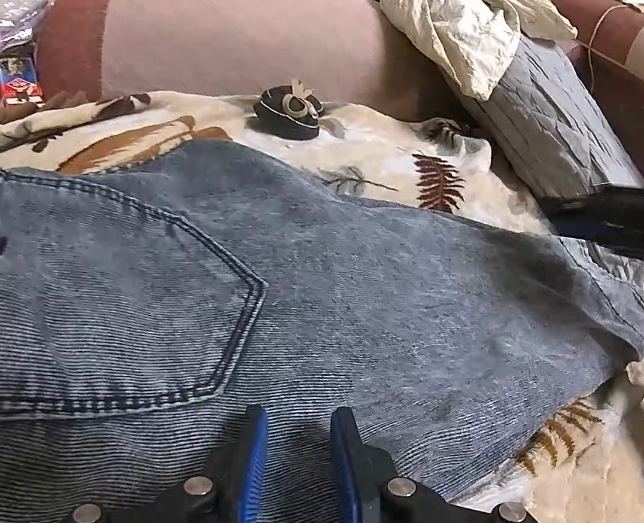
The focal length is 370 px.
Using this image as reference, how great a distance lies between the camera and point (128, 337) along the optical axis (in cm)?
11.6

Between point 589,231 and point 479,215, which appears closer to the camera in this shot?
point 589,231

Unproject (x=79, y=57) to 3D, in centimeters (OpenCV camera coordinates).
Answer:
(-28.7, -27.0, 33.1)

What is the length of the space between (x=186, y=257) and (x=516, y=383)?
0.172m

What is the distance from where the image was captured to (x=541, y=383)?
170 mm

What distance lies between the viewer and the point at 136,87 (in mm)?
375

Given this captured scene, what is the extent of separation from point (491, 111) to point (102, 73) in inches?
20.21

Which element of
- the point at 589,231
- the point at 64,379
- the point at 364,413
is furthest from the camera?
the point at 589,231

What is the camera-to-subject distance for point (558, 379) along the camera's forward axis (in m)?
0.177

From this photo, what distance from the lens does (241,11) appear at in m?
0.397

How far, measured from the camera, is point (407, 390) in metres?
0.143

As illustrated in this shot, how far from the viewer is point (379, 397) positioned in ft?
0.449

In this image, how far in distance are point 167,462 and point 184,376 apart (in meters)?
0.032

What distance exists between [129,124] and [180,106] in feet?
0.216

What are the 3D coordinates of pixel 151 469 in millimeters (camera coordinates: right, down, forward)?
(-51, 61, 88)

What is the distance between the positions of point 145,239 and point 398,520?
5.76 inches

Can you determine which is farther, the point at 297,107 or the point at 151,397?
the point at 297,107

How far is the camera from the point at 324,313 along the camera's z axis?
0.525ft

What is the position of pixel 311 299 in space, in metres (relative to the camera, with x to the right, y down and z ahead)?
(-0.005, 0.017, 0.163)

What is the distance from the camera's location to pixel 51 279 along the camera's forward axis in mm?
114

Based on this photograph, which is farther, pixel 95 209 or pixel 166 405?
pixel 95 209

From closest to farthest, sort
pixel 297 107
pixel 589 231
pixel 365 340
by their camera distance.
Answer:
pixel 365 340 → pixel 589 231 → pixel 297 107

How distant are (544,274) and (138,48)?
49.6cm
